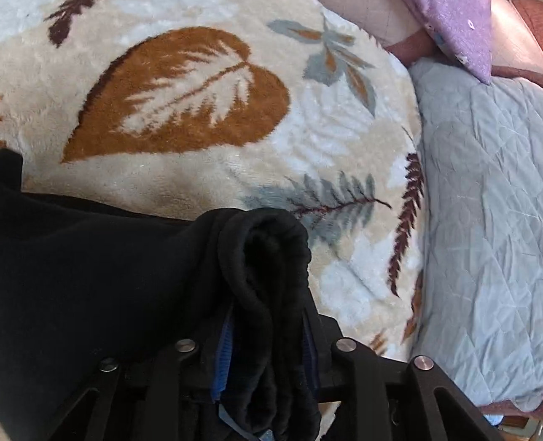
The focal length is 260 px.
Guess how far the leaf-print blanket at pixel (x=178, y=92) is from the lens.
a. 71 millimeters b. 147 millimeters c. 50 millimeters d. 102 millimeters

b. 147 millimeters

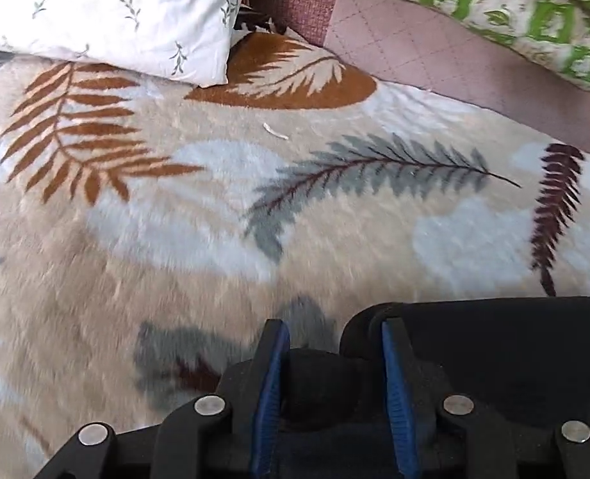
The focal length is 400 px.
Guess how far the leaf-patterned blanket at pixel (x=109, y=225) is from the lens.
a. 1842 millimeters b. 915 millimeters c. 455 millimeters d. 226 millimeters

d. 226 millimeters

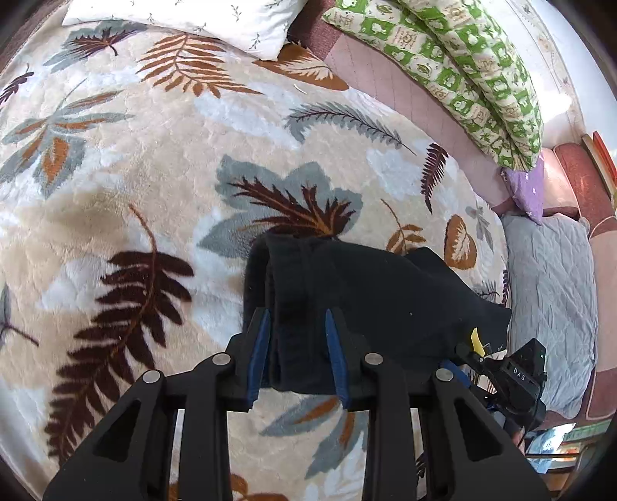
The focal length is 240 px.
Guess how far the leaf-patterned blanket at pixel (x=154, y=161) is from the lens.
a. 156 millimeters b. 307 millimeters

a. 156 millimeters

